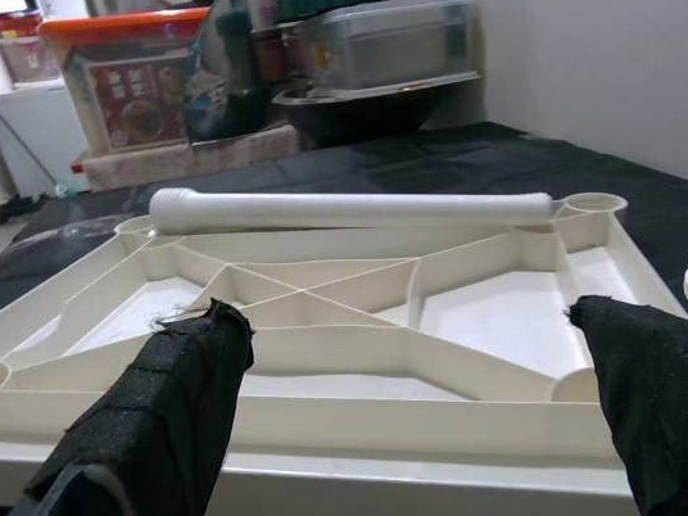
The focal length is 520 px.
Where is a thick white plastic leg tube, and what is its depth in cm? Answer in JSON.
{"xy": [180, 209], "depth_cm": 49.0}
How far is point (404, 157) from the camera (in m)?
0.816
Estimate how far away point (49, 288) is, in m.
0.397
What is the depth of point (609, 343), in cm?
9.2
